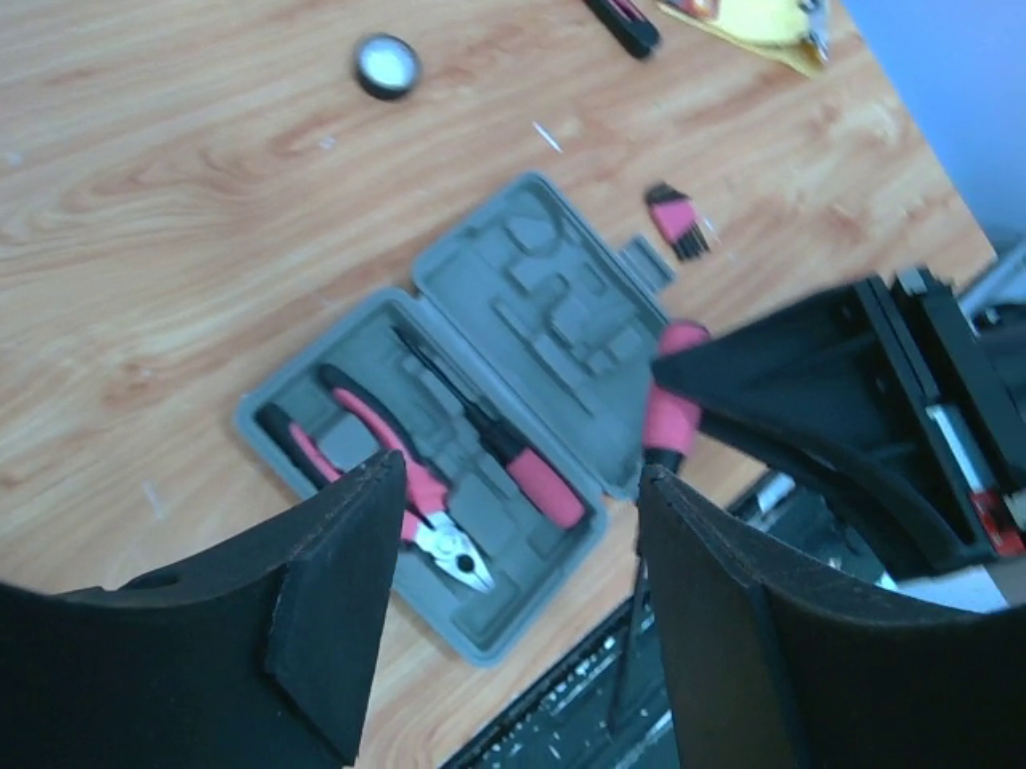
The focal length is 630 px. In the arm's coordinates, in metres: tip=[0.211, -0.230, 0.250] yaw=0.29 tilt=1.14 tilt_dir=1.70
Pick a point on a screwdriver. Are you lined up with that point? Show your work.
Screwdriver: pixel (539, 481)
Where the gripper would land, going straight down: (388, 510)
Offset right in the picture ≈ 0.085 m
Offset up in the picture ≈ 0.020 m
Picture right, in the arm's axes = (cos(yaw), sin(yaw)) = (cos(0.29), sin(0.29)) = (0.958, 0.286)
Picture up, in the arm's axes = (-sin(yaw), cos(yaw)) = (-0.286, 0.958)
Move = offset right × picture right + offset up × picture up = 0.085 × (0.958, 0.286) + 0.020 × (-0.286, 0.958) = (0.076, 0.043) m
Goal = tip + move = (0.211, -0.230) + (0.076, 0.043) = (0.287, -0.187) m
Distance to move = √(0.076² + 0.043²) = 0.087 m
Lined up (within 0.02 m)? 0.087 ≥ 0.02, so no
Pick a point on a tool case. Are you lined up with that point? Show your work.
Tool case: pixel (542, 319)
Where the gripper would land, going straight down: (388, 510)
Offset right in the picture ≈ 0.090 m
Offset up in the picture ≈ 0.130 m
Picture right, in the arm's axes = (cos(yaw), sin(yaw)) = (cos(0.29), sin(0.29)) = (0.958, 0.286)
Picture up, in the arm's axes = (-sin(yaw), cos(yaw)) = (-0.286, 0.958)
Move = offset right × picture right + offset up × picture up = 0.090 × (0.958, 0.286) + 0.130 × (-0.286, 0.958) = (0.049, 0.150) m
Goal = tip + move = (0.211, -0.230) + (0.049, 0.150) = (0.260, -0.080) m
Distance to move = √(0.049² + 0.150²) = 0.158 m
Lined up (within 0.02 m)? 0.158 ≥ 0.02, so no
